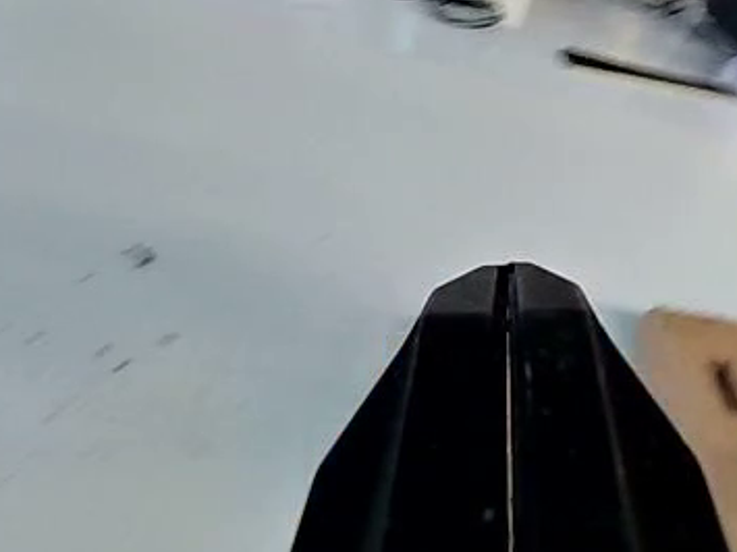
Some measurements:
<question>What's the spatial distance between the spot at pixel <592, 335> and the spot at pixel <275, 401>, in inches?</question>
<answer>7.5 inches</answer>
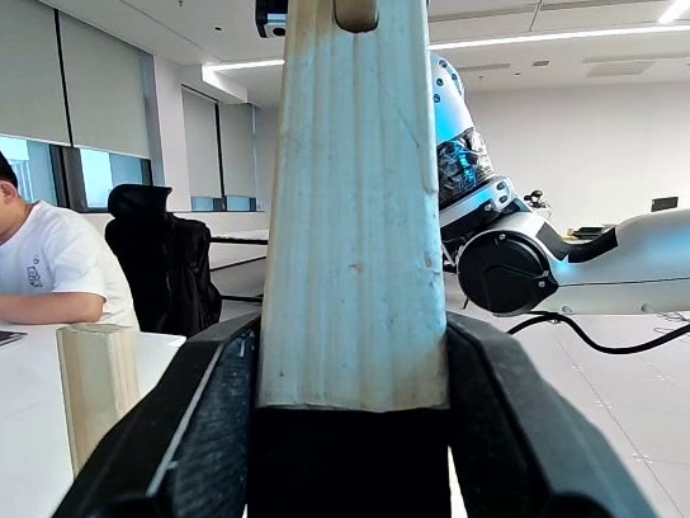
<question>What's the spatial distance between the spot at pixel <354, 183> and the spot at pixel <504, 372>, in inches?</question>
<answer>2.0 inches</answer>
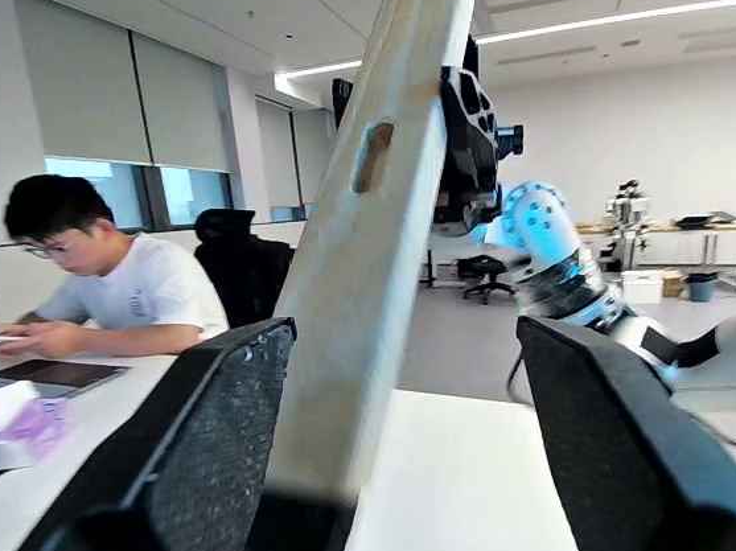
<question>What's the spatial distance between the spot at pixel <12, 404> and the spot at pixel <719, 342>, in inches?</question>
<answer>35.7 inches</answer>
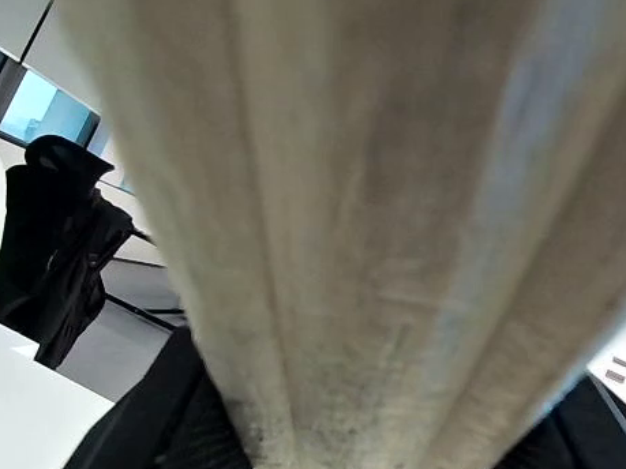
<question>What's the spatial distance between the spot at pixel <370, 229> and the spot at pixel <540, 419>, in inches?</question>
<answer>1.7 inches</answer>
